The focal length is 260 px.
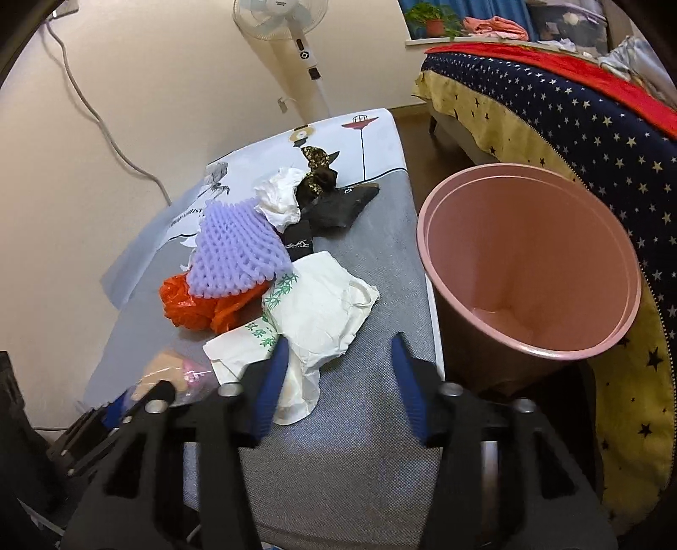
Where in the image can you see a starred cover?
(593,140)

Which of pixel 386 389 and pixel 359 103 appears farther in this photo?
pixel 359 103

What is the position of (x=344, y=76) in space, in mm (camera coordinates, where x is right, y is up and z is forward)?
(38, 1169, 1177)

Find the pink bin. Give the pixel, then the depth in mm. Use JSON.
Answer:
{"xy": [528, 270], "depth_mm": 327}

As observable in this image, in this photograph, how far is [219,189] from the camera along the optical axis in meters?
0.483

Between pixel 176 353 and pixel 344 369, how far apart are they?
13.1 cm

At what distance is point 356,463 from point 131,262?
0.486m

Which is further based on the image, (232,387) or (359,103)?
(359,103)

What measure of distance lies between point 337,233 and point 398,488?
221 millimetres

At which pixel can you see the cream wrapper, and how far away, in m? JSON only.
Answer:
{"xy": [317, 308], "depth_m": 0.169}

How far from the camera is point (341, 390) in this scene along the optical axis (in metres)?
0.152

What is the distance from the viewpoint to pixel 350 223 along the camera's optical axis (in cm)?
25.2

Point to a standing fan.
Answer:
(293,34)

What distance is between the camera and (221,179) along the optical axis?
53.8 cm

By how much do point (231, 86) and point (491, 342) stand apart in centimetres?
105.8

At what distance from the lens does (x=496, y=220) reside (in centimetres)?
29.7

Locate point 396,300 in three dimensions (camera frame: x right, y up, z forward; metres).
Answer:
(0.042, -0.016, 0.181)

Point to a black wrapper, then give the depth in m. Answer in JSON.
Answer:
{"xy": [334, 203], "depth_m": 0.275}

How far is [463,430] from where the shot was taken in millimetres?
56

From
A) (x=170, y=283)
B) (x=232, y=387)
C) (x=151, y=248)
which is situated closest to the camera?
(x=232, y=387)

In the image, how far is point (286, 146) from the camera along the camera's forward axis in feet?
1.671

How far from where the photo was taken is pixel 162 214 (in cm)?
45.1
